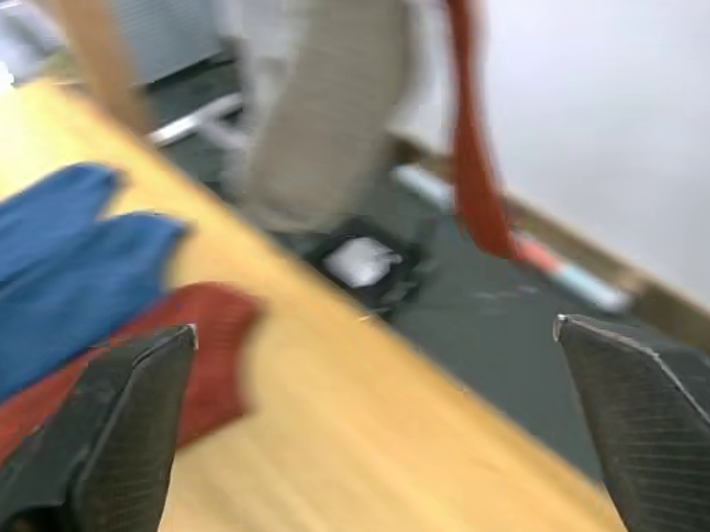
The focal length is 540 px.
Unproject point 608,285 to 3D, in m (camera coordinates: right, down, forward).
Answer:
(0.519, 0.041, 1.118)

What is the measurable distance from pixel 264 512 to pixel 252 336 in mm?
103

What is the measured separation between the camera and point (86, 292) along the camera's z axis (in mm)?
331

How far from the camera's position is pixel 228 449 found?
296 mm

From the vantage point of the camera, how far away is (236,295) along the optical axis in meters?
0.322

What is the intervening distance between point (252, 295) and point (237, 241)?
5.6cm

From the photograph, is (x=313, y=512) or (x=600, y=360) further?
(x=313, y=512)

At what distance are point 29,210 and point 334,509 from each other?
1.021ft

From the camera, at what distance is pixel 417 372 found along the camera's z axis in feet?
1.030

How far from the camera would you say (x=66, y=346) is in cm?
30.7

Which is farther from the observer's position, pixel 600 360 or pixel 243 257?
pixel 243 257

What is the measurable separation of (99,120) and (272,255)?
23.6cm

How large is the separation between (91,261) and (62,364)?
0.077 metres

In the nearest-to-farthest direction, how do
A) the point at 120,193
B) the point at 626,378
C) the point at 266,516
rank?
the point at 626,378
the point at 266,516
the point at 120,193

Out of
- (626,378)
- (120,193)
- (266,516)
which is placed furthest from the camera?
(120,193)

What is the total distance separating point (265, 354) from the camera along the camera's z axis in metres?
0.326

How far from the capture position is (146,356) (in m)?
0.078

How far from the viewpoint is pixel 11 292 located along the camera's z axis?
333 mm

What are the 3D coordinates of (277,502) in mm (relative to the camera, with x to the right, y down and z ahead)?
(-42, 127, 281)

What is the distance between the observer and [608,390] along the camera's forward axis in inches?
3.47

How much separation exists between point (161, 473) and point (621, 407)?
0.073 m

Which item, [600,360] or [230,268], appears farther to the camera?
[230,268]

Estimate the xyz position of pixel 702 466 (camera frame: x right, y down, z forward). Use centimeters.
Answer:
(4.2, 2.4, 6.5)
